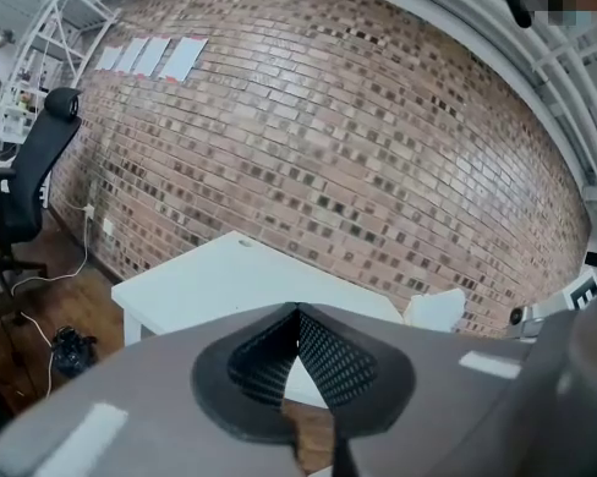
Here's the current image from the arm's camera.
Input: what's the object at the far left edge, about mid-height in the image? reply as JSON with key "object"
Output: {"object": "black office chair with a headrest"}
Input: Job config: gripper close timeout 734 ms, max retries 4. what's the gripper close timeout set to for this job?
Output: 734 ms
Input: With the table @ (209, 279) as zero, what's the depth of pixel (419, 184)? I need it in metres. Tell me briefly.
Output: 0.328 m.
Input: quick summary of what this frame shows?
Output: A wide-angle view past dark gripper fingers of a white tabletop against a brick wall, with a black office chair on the left and sheets of paper taped up high on the wall.
